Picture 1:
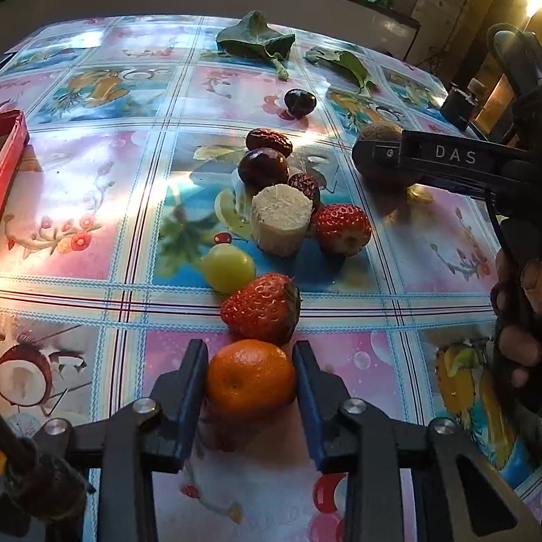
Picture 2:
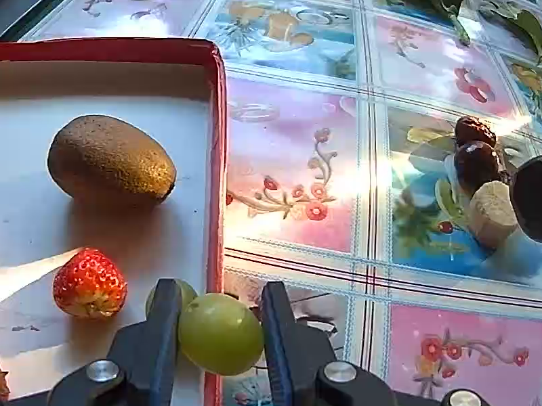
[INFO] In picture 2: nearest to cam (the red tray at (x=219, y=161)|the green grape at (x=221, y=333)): green grape
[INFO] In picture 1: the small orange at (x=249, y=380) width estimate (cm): 3.1
